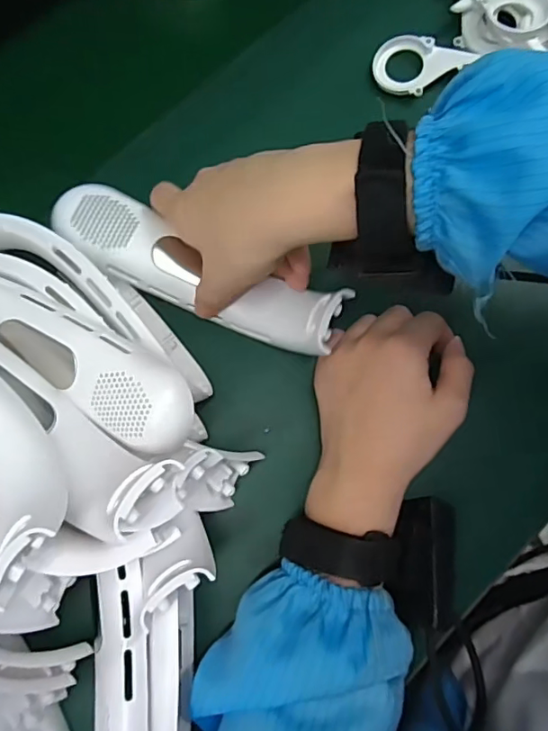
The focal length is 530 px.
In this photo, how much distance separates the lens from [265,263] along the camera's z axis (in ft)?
0.896

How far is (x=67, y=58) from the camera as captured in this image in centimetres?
49.2

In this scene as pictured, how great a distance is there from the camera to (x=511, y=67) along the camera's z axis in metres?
0.204

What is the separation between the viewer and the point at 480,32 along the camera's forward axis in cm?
39.4

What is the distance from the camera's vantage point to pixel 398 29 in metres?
0.398

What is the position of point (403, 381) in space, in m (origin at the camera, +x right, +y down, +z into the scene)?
(0.074, 0.009, 0.302)

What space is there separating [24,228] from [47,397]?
4.57 inches

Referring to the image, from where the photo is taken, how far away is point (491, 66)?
0.211 metres

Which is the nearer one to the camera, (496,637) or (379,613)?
(379,613)

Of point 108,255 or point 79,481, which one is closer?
point 79,481

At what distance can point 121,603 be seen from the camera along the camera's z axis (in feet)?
0.970

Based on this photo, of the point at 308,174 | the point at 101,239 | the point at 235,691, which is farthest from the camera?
the point at 101,239

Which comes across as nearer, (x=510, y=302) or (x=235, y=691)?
(x=235, y=691)

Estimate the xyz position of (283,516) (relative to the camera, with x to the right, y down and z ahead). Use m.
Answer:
(0.007, 0.096, 0.348)

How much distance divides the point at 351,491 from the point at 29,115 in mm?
449

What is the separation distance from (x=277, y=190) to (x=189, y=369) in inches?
5.86

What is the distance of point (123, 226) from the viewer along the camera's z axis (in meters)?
0.348

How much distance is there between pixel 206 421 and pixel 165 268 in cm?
10.4

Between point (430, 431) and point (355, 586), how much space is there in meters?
0.093

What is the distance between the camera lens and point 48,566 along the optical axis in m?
0.261

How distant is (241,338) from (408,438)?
0.417 ft

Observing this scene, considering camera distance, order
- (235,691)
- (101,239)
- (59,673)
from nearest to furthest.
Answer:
(235,691) < (59,673) < (101,239)

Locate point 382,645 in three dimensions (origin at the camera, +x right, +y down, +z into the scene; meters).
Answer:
(0.055, 0.140, 0.273)
